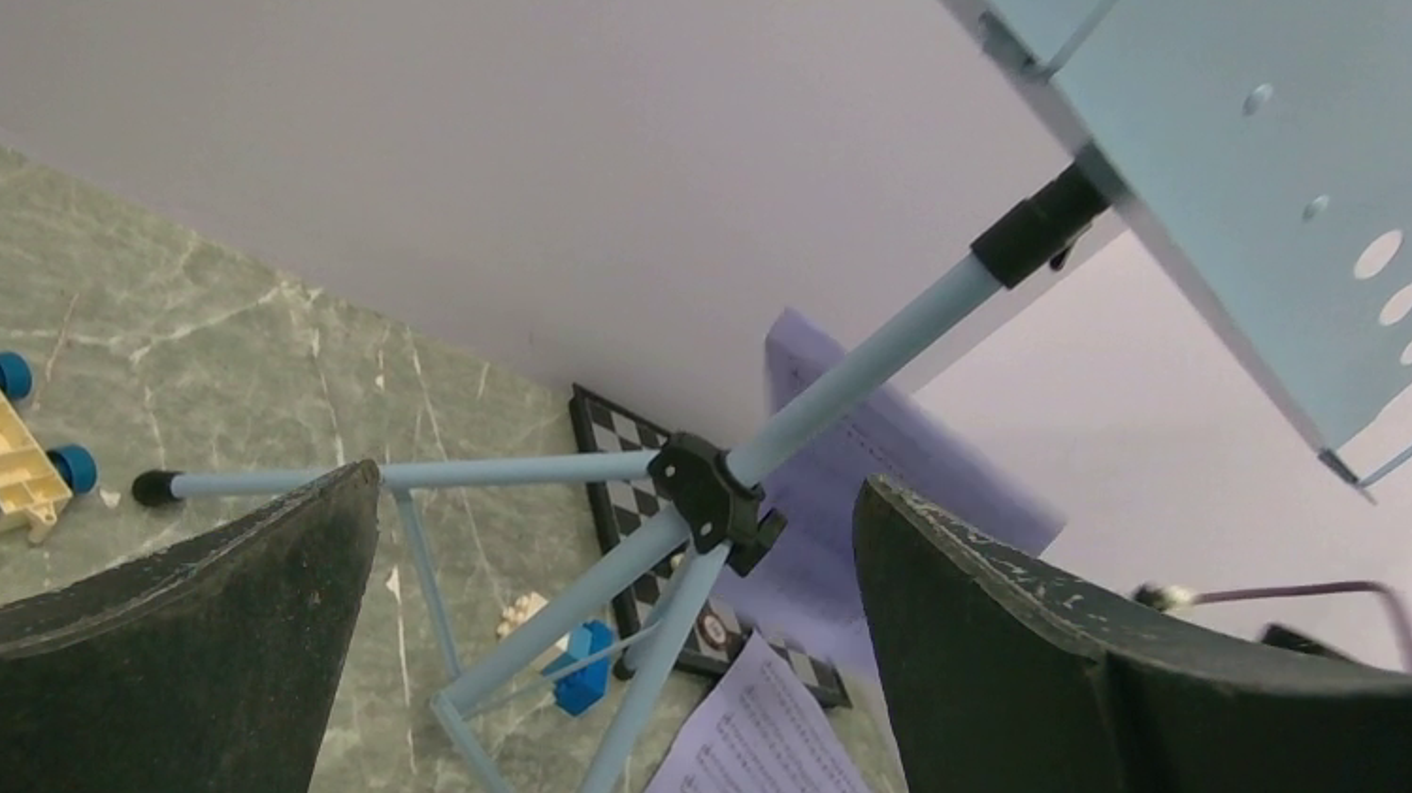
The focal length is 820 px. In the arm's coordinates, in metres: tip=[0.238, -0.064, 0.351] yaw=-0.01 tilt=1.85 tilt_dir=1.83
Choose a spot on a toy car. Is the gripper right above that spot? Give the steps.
Toy car: at (6, 486)
Where the gripper would land: below the picture
Offset right in the picture ≈ -0.130 m
Offset up in the picture ≈ 0.192 m
Picture right, in the arm's axes = (cos(yaw), sin(yaw)) = (cos(-0.01), sin(-0.01)) = (1.000, -0.010)
Picture up, in the arm's axes = (-sin(yaw), cos(yaw)) = (0.010, 1.000)
Move = offset right * picture right + offset up * picture up = -0.130 * (1.000, -0.010) + 0.192 * (0.010, 1.000) = (-0.128, 0.193) m
Target = tip + move = (0.238, -0.064) + (-0.128, 0.193) = (0.110, 0.129) m
Length of the move = sqrt((-0.128)^2 + 0.193^2) = 0.232 m
Lined up (within 0.02 m)? 0.232 >= 0.02, so no
